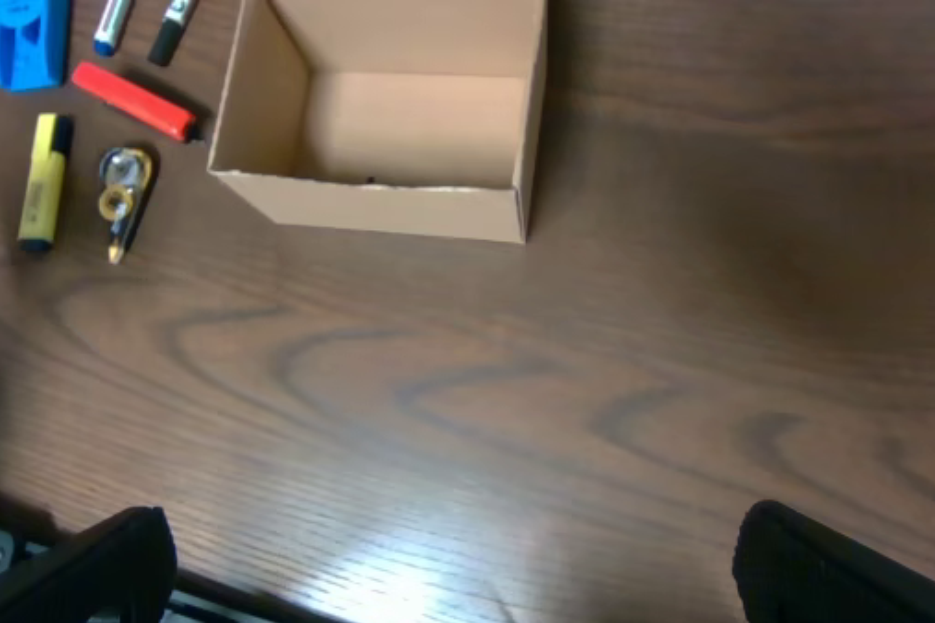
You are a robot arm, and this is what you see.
**left/right + up/down from the gripper's centerline to the box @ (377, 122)
Use a full sentence.**
In the wrist camera view, aligning the jaws with the box takes a move of 5.8 cm to the left and 2.5 cm up.

**For this image, determine the depth of the box. Use a full sentence.**
Relative to the camera, the box sits at a depth of 45.8 cm.

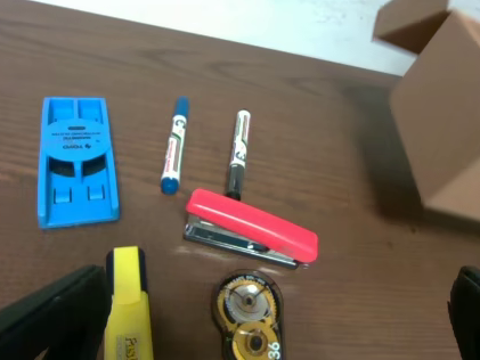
**left/right + up/down from the gripper's centerline to the yellow highlighter
Use a full sentence.**
In the wrist camera view, aligning the jaws with the yellow highlighter takes a move of 8.3 cm to the left and 11.0 cm down.

**For this image, determine the depth of the yellow highlighter. Use a full sentence.**
Relative to the camera, the yellow highlighter sits at a depth of 20.7 cm.

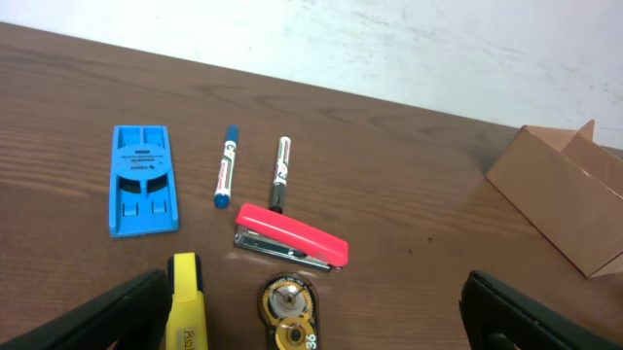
**left/right + up/down from the gripper's centerline to the yellow highlighter
Use a full sentence.**
In the wrist camera view, aligning the jaws with the yellow highlighter takes a move of 8.3 cm to the left and 11.1 cm down.

**For this image, determine the depth of the yellow highlighter. Use a full sentence.**
Relative to the camera, the yellow highlighter sits at a depth of 20.7 cm.

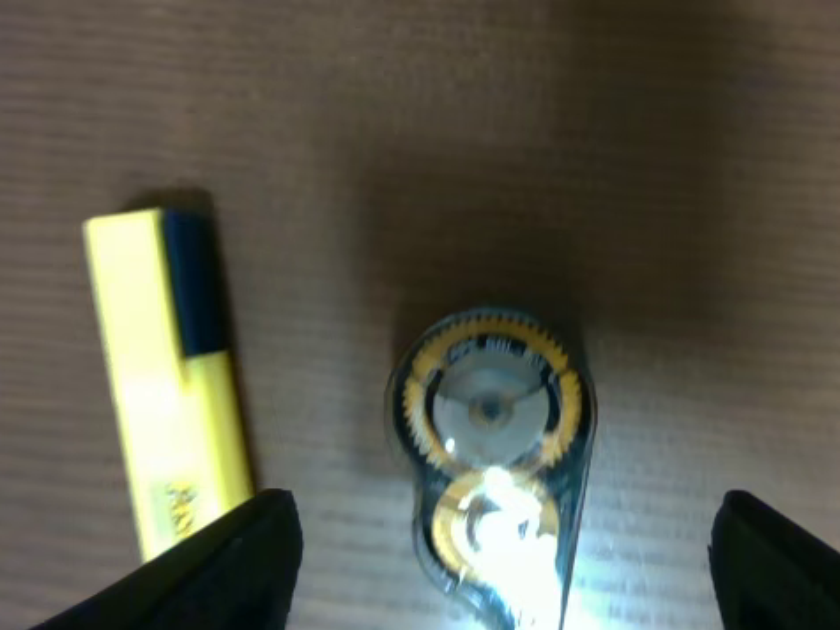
**left/right + up/down from the gripper's centerline to the yellow highlighter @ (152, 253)
Use a full sentence.**
In the wrist camera view, aligning the jaws with the yellow highlighter takes a move of 7.3 cm to the left and 3.1 cm up.

**For this image, determine the depth of the yellow highlighter. Use a full sentence.**
Relative to the camera, the yellow highlighter sits at a depth of 12.1 cm.

